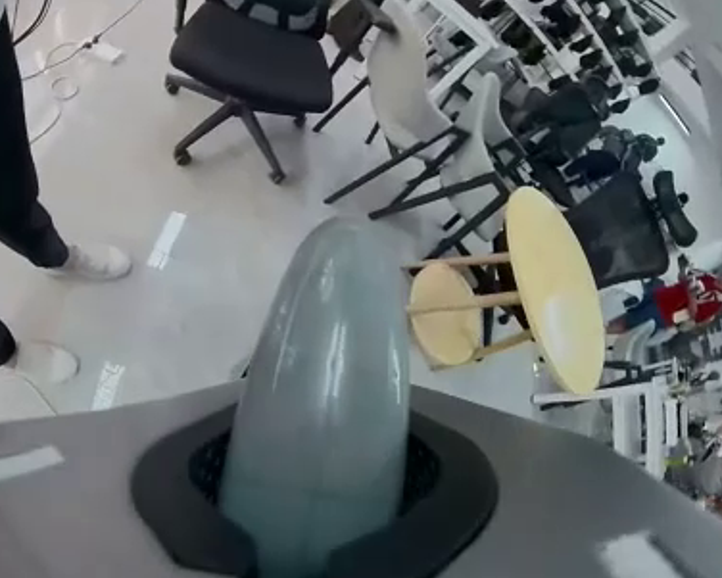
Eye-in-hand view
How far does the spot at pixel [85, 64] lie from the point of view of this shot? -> about 64.3 cm
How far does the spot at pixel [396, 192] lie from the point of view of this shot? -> about 148.7 cm
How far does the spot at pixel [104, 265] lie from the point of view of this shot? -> about 65.0 cm
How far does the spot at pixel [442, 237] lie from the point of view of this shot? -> about 161.2 cm
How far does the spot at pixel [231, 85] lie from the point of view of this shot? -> about 58.7 cm
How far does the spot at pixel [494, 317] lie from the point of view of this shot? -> about 171.6 cm
